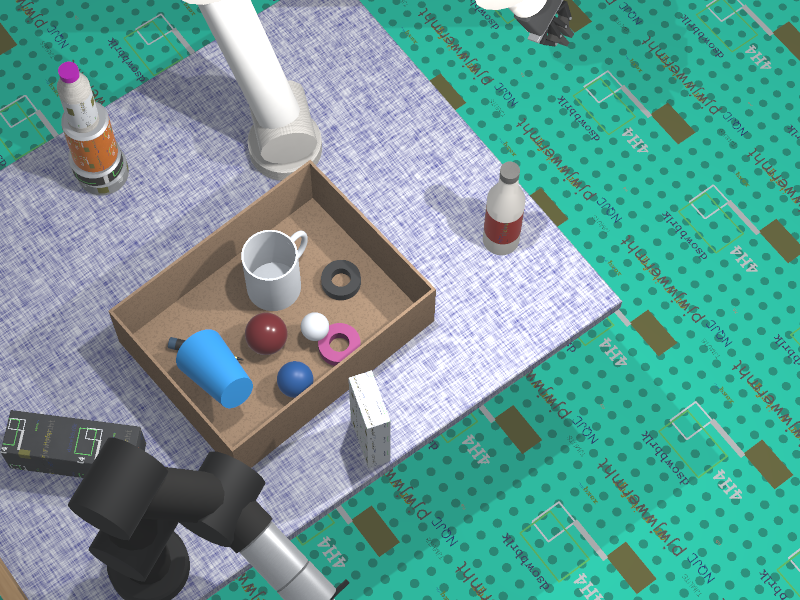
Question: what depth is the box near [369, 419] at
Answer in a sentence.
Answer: The distance between the camera and the box near [369, 419] comes out to 2.5m.

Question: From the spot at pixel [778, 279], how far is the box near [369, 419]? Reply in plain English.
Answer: Straight-line distance, the spot at pixel [778, 279] to the box near [369, 419]: 1.4m.

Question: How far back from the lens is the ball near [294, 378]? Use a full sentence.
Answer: Looking through the camera, the ball near [294, 378] is about 2.7m away.

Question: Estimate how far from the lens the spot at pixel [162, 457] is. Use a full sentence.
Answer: From the lens, the spot at pixel [162, 457] is about 2.7m away.

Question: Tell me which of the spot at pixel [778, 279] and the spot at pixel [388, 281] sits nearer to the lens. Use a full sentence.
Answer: In the comparison between the spot at pixel [778, 279] and the spot at pixel [388, 281], the closer to the camera is the spot at pixel [388, 281].

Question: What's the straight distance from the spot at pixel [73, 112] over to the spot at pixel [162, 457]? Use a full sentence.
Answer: The segment joining the spot at pixel [73, 112] and the spot at pixel [162, 457] has a length of 0.5m.

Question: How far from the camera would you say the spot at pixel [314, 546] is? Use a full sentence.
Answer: From where the picture was taken, the spot at pixel [314, 546] is about 3.4m away.

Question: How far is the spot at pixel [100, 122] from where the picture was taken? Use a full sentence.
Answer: The estimated depth of the spot at pixel [100, 122] from the camera is 2.7m.

